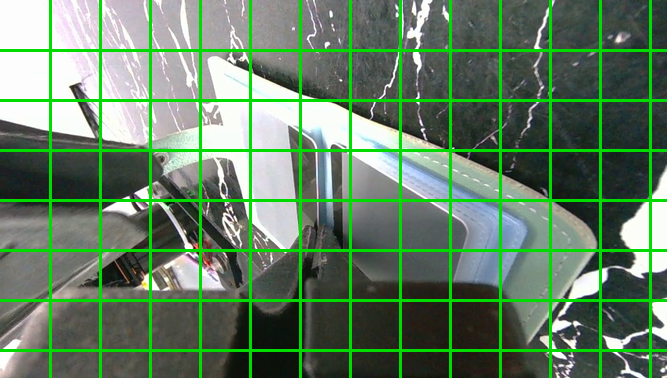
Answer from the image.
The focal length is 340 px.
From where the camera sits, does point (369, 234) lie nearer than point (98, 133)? yep
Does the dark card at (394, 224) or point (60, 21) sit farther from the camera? point (60, 21)
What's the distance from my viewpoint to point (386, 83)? about 3.8 inches
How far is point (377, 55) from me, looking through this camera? about 3.7 inches
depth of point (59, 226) about 4.1 inches
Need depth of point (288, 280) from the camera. about 3.3 inches
